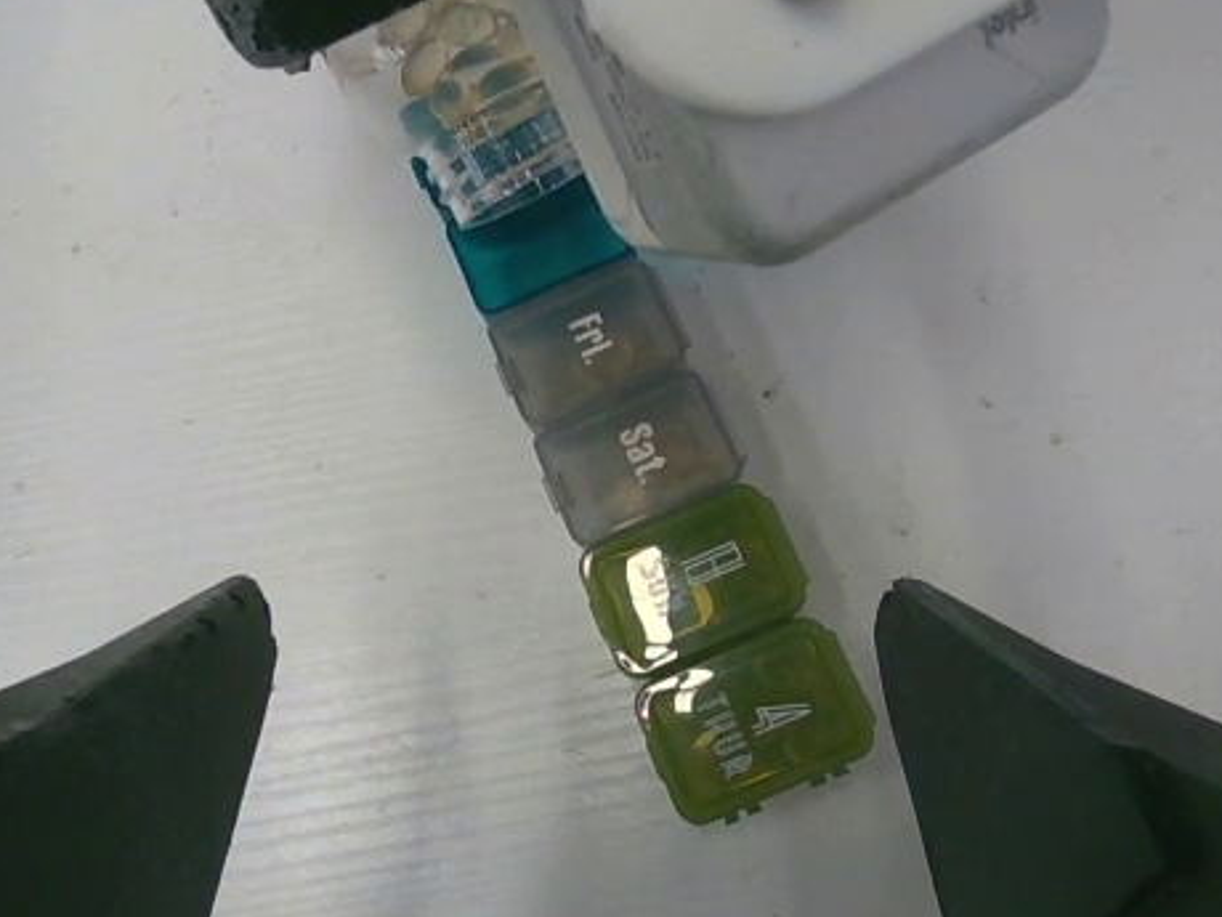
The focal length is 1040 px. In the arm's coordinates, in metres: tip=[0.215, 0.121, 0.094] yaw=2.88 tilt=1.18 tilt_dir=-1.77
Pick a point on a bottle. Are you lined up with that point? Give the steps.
Bottle: pixel (450, 75)
Spot straight below the gripper: (620, 656)
Error right in the image ≈ -0.029 m
Error up in the image ≈ 0.110 m
Image right, in the arm's axes = (cos(yaw), sin(yaw)) = (cos(2.88), sin(2.88)) = (-0.966, 0.259)
Image up, in the arm's axes = (-sin(yaw), cos(yaw)) = (-0.259, -0.966)
Move = error right * image right + error up * image up = -0.029 * (-0.966, 0.259) + 0.110 * (-0.259, -0.966) = (0.000, -0.114) m
New position = tip + move = (0.215, 0.121) + (0.000, -0.114) = (0.215, 0.007) m
Length of the move = sqrt(0.000^2 + (-0.114)^2) = 0.114 m
Lined up (within 0.02 m)? 0.114 >= 0.02, so no
